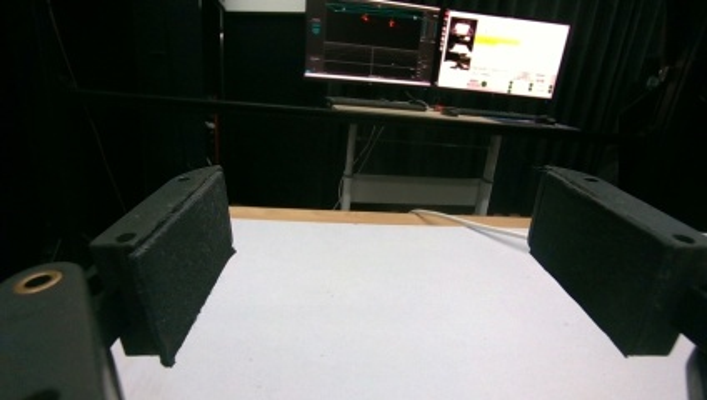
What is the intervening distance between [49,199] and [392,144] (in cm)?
163.3

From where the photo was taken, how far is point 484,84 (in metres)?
1.765

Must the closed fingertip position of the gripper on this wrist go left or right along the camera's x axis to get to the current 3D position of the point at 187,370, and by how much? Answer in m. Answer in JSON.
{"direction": "left", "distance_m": 0.108}

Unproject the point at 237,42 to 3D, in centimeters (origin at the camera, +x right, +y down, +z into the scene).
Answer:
(-61.2, -84.0, 192.7)

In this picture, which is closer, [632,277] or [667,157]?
[632,277]

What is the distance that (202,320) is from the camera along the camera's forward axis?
0.257 metres

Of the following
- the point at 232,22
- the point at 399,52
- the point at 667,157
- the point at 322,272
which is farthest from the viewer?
the point at 232,22

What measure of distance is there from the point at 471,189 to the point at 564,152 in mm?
872

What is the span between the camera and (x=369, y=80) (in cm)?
170.2

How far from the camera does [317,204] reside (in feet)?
6.940

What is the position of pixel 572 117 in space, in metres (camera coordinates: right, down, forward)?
(1.472, -0.544, 2.390)

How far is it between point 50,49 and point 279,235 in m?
1.073

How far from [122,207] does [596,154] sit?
8.996 ft

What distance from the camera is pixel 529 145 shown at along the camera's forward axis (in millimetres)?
2380

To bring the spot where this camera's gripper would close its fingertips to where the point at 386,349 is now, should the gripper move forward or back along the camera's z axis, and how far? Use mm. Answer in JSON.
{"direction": "forward", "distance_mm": 135}

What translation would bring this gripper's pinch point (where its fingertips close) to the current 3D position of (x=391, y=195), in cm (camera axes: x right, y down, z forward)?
(20.7, -2.5, 190.5)

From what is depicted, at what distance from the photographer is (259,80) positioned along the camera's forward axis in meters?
1.972

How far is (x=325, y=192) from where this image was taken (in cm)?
213.5

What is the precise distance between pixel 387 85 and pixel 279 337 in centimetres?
162.9

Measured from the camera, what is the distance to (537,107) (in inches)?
82.48

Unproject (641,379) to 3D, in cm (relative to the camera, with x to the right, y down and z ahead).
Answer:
(19.7, 12.3, 24.5)

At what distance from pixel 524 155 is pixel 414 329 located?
242.6cm

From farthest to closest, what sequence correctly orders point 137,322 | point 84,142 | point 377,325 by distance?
point 84,142 → point 377,325 → point 137,322

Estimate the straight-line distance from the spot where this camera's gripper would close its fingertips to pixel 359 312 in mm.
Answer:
191

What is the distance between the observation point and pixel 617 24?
88.66 inches

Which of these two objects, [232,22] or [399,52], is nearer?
[399,52]

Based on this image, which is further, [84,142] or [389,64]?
[389,64]
